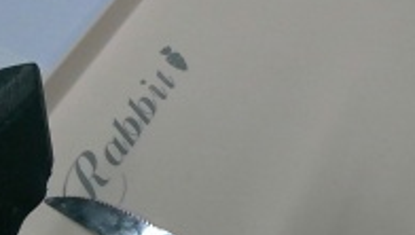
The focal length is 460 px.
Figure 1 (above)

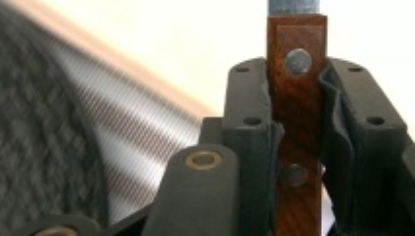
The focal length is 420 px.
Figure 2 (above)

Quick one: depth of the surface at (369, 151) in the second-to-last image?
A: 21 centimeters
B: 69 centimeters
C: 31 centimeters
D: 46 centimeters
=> A
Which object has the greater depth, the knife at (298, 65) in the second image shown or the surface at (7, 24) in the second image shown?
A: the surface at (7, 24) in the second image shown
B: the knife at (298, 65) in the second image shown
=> A
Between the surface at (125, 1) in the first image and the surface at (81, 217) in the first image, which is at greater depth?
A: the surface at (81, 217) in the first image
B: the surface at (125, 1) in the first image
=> B
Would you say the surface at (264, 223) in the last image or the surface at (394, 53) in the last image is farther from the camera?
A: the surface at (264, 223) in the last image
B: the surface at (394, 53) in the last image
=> B
